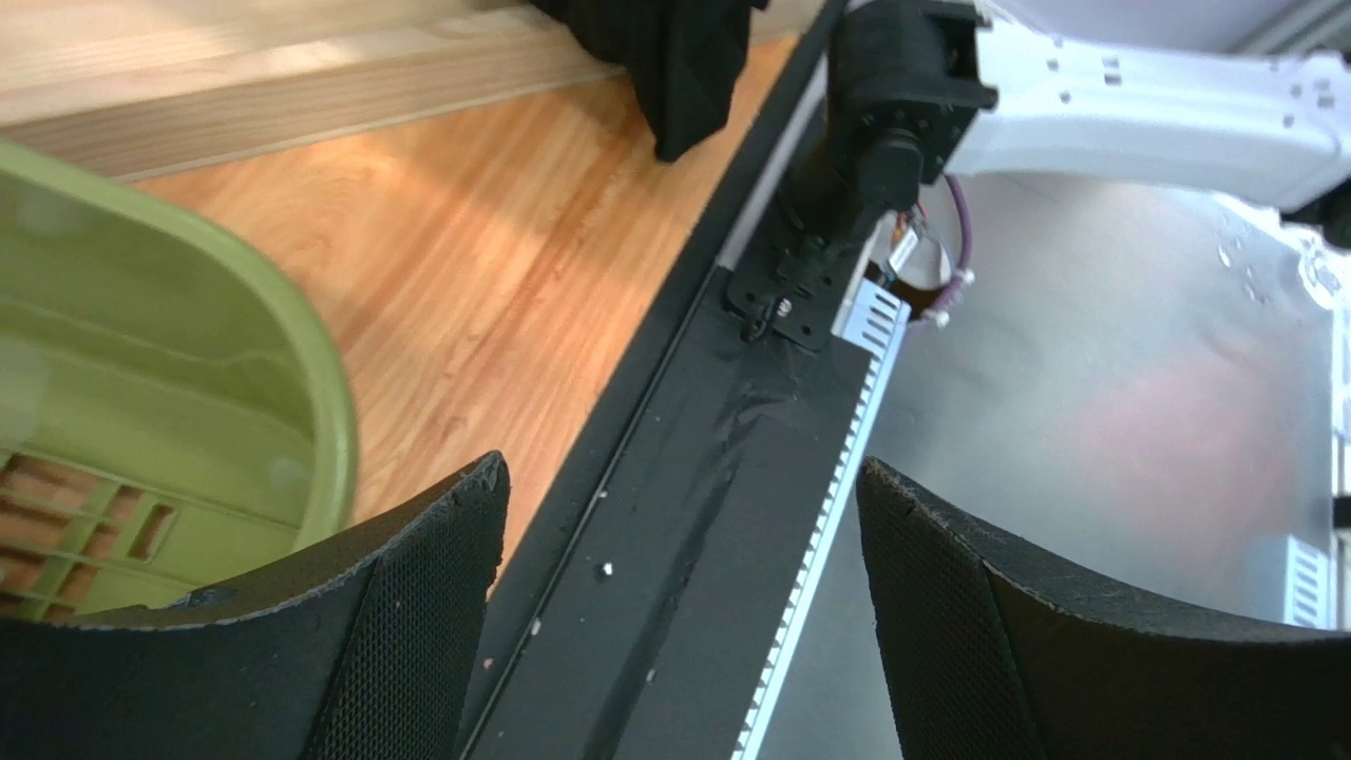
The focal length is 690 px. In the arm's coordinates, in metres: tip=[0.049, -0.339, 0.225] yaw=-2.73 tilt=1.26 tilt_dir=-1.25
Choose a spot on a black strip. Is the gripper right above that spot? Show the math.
Black strip: at (697, 477)
Spot straight below the gripper: (558, 574)
Gap right in the picture ≈ 0.071 m
Gap up in the picture ≈ 0.054 m
Picture right, in the arm's axes = (cos(yaw), sin(yaw)) = (cos(-2.73), sin(-2.73)) = (-0.916, -0.400)
Picture up, in the arm's axes = (-sin(yaw), cos(yaw)) = (0.400, -0.916)
Move = gap right × picture right + gap up × picture up = 0.071 × (-0.916, -0.400) + 0.054 × (0.400, -0.916) = (-0.043, -0.078) m
Goal = tip + move = (0.049, -0.339) + (-0.043, -0.078) = (0.006, -0.417) m
Distance to move = √((-0.043)² + (-0.078)²) = 0.089 m
Lined up (within 0.02 m)? 0.089 ≥ 0.02, so no
